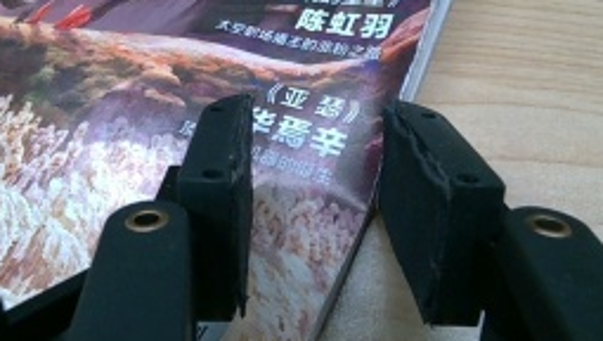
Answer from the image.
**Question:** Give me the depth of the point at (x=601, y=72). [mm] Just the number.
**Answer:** 131

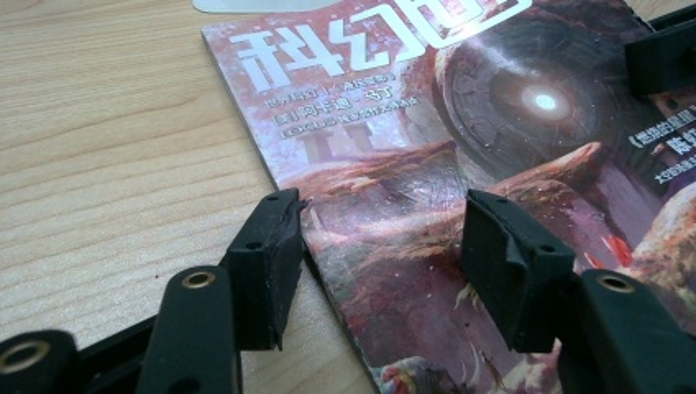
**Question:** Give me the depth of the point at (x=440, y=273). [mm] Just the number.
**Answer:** 96

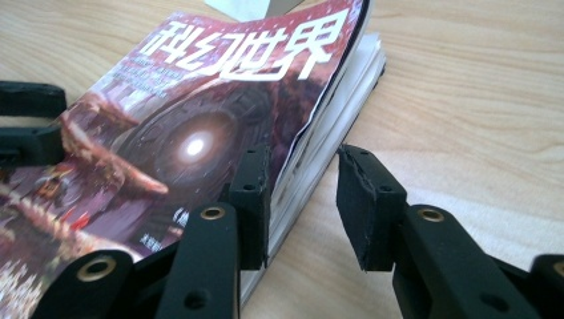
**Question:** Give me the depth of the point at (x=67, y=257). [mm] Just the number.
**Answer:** 141

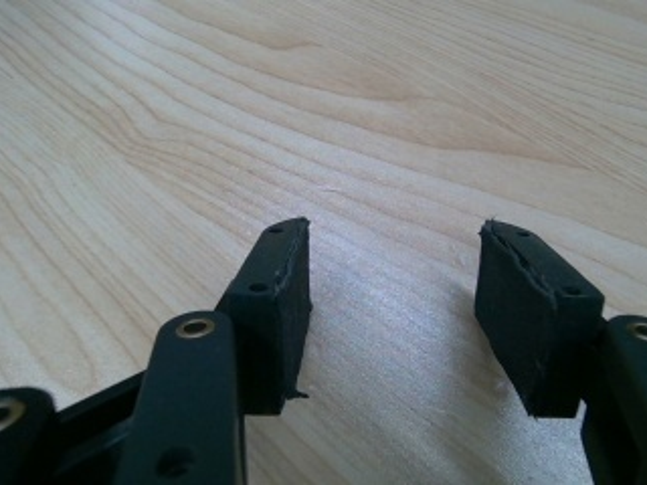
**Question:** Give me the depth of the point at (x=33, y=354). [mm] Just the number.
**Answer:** 107

